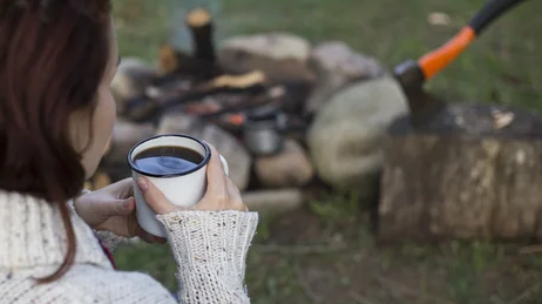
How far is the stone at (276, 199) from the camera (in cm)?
380.9
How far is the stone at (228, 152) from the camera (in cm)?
381.6
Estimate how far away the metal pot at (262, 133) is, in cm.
384.2
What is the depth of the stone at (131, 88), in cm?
437.1
